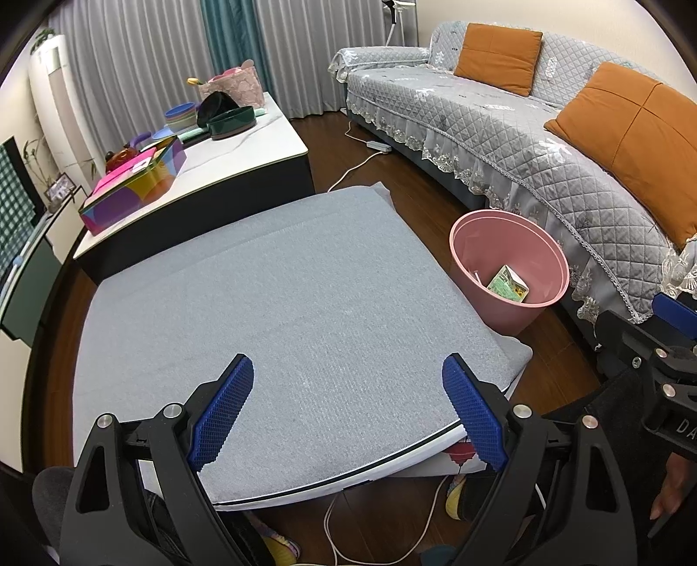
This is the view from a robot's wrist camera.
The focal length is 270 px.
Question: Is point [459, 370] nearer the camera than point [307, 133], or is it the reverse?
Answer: point [459, 370]

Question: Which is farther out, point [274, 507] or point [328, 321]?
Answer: point [328, 321]

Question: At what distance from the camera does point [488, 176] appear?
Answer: approximately 67.1 cm

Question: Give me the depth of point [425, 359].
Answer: approximately 28.6 cm

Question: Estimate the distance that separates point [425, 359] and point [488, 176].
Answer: approximately 64.2 cm

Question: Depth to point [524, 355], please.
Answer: approximately 29.2 cm

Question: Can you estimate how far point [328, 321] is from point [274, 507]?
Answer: approximately 23.3 cm

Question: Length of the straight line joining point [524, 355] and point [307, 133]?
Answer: approximately 184.2 cm

